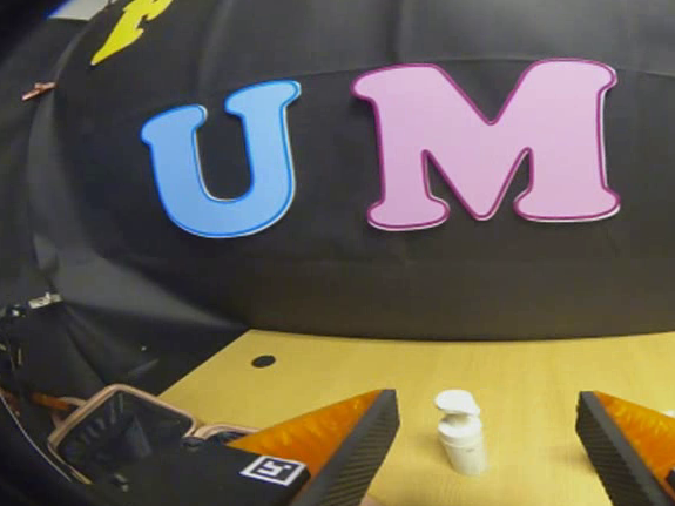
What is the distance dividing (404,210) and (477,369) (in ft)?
1.076

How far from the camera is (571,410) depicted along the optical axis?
37.7cm

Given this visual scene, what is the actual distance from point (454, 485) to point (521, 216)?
434 mm

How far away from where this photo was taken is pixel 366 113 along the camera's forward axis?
1.595 feet

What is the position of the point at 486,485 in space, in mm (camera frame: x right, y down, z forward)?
(144, 316, 307)

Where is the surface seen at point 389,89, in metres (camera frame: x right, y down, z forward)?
(0.050, -0.265, 0.458)

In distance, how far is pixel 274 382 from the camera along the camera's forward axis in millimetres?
665

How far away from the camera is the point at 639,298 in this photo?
43.2 centimetres

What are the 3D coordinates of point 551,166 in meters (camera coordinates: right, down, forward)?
(0.282, -0.144, 0.412)

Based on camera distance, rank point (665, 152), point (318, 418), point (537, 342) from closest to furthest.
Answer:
point (318, 418)
point (665, 152)
point (537, 342)

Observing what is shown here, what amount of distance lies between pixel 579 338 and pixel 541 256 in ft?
0.706

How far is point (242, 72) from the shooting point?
0.531m

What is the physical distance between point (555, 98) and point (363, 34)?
12.22 inches

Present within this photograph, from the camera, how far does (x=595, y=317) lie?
18.93 inches

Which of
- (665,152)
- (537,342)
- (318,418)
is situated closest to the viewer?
(318,418)

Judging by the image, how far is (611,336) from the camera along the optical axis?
1.597 ft

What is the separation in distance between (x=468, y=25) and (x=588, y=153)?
0.283 m

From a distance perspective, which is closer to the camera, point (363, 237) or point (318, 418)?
point (318, 418)

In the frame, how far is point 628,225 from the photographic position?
395 millimetres

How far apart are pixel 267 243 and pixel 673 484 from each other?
0.659 meters

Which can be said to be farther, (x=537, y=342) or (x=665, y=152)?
(x=537, y=342)

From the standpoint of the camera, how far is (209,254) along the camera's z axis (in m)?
0.695
